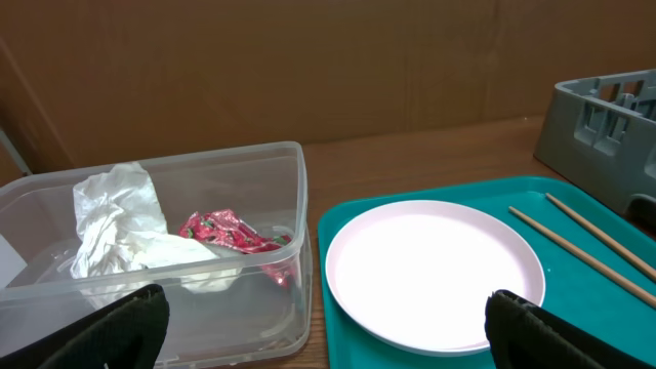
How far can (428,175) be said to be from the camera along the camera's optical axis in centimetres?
47.4

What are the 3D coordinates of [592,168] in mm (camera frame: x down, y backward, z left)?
(-20, -387, -310)

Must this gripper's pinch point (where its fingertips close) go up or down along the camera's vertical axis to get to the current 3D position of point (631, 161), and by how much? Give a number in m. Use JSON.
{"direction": "up", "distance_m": 0.059}

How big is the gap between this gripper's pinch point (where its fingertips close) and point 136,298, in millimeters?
49

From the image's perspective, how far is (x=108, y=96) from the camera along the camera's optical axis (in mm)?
581

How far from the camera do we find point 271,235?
1.256 ft

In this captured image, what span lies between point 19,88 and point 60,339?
29.01 inches

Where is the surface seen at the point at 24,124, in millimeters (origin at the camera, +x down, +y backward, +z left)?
(-114, -613, 567)

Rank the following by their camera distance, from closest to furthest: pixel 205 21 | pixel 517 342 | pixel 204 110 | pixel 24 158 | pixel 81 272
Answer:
pixel 517 342, pixel 81 272, pixel 205 21, pixel 204 110, pixel 24 158

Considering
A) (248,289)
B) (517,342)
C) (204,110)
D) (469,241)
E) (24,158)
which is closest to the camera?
(517,342)

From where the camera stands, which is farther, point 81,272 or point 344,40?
point 344,40

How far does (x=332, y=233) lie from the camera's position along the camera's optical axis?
0.378 meters

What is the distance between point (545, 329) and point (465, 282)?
0.243m

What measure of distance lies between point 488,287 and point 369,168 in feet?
0.865

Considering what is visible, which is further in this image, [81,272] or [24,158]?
[24,158]

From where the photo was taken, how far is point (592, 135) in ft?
1.272

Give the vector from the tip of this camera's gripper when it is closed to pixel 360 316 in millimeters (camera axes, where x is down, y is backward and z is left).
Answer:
(73, -176, -26)

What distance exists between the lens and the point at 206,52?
1.775 feet

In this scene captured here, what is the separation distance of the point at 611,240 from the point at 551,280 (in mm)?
86

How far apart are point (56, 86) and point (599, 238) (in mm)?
812

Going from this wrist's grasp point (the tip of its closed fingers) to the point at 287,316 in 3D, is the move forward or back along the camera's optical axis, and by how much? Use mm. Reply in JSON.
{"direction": "forward", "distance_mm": 159}

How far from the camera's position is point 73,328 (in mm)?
67

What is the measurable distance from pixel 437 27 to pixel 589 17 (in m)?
0.254

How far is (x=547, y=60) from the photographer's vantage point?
56.9 cm

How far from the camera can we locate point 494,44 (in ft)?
1.803

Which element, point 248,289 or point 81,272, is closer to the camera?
point 248,289

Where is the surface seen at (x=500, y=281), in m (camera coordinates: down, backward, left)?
(0.084, -0.290, -0.150)
